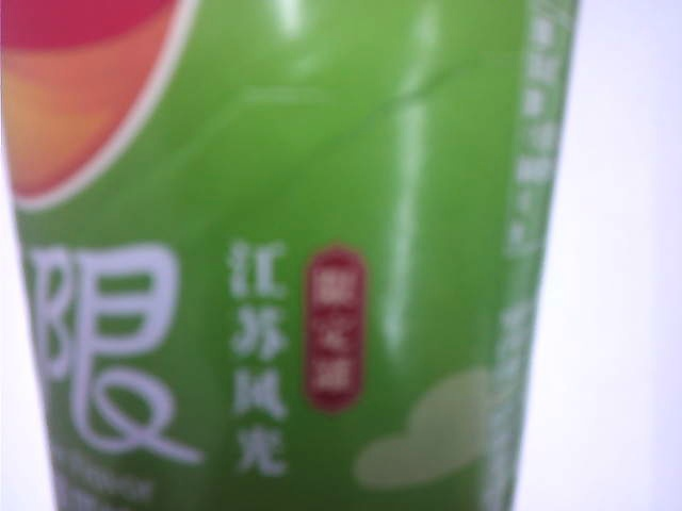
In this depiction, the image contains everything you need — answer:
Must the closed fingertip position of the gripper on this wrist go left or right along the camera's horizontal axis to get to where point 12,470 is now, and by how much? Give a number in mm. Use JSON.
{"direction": "left", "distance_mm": 194}

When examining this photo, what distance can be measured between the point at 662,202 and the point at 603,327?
3.20 inches

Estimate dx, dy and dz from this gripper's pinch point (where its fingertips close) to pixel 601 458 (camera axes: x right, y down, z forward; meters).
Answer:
(0.152, 0.077, 0.181)

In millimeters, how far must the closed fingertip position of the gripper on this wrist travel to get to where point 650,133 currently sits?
291

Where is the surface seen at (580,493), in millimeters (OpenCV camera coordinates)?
(130, 134, 275)

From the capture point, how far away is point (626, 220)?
28.5 cm

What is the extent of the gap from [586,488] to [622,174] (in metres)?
0.182

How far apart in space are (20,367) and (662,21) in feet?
1.453

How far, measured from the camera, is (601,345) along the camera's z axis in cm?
28.1

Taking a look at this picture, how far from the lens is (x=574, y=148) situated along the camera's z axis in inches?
11.41

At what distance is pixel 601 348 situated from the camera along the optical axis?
28.1 centimetres

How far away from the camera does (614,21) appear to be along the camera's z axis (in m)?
0.294

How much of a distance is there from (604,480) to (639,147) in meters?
0.194

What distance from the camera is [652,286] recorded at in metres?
0.282

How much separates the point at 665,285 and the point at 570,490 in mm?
129

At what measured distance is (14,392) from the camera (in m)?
0.294

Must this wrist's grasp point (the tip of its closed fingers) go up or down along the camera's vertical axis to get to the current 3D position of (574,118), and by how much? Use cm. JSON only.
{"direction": "up", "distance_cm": 12.1}

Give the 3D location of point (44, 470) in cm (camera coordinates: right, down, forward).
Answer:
(-18.2, 12.7, 28.9)

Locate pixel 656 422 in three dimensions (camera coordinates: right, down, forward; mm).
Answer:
(175, 94, 276)

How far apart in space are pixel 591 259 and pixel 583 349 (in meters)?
0.053

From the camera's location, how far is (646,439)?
0.276 metres

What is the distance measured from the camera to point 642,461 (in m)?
0.275
